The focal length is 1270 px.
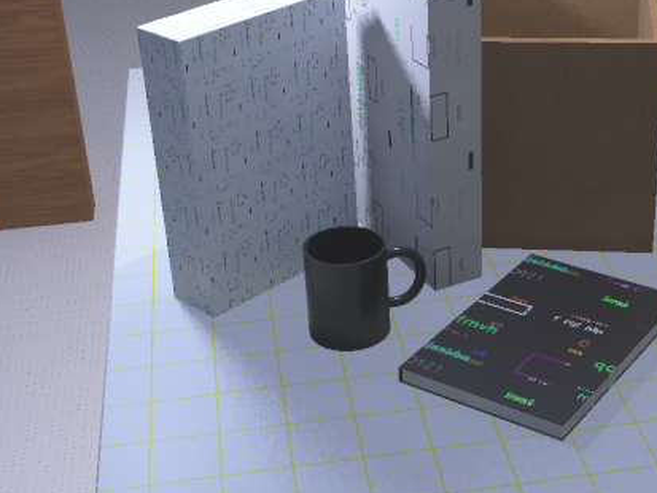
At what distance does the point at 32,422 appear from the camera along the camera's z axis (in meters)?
2.222

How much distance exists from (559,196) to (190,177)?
0.366 metres

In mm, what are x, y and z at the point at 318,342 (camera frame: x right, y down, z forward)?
(-9, 86, 1139)

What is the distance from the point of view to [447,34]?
1.094 meters

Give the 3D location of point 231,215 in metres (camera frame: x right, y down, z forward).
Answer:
(-0.089, -0.028, 1.166)

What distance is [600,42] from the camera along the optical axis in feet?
3.789

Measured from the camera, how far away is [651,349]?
3.608 ft

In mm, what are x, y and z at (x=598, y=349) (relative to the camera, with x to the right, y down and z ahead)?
(232, 88, 1077)

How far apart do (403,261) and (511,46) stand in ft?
0.788

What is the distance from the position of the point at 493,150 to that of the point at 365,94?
13.8 cm

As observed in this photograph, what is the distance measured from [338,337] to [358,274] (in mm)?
67

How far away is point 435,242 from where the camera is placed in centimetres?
118.5

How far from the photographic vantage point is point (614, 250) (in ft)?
4.113

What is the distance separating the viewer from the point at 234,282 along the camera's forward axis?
119.6 centimetres

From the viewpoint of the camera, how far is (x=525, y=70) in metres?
1.180

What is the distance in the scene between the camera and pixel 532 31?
4.783 feet

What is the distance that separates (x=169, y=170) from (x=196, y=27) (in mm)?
137
